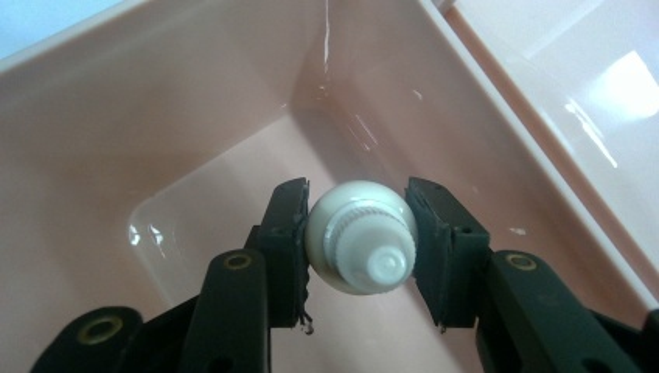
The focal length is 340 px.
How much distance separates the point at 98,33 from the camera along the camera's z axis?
0.287ft

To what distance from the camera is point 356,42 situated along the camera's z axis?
14.7cm

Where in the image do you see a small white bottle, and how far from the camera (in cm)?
(359, 246), 7.3 cm

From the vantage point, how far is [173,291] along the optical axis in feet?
0.641

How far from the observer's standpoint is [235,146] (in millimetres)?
210

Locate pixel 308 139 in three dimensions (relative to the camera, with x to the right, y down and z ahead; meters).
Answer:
(-0.013, -0.030, 0.214)

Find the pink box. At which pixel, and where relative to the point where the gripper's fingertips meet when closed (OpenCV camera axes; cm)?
(117, 132), offset (-9.0, -2.7, 1.7)

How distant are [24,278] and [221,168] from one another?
0.108 meters

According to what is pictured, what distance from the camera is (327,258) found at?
8.0cm

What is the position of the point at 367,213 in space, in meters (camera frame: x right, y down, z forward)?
(0.009, 0.006, 0.077)

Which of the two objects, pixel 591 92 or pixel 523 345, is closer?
pixel 523 345

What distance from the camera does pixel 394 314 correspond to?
20.2cm

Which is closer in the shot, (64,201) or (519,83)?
(64,201)

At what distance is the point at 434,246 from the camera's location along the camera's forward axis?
8.1cm

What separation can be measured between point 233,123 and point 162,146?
40 millimetres

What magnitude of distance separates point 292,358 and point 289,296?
14.2 cm

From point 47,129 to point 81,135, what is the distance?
0.041 feet

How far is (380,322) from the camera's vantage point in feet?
0.659

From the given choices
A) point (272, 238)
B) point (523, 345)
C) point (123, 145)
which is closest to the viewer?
point (523, 345)
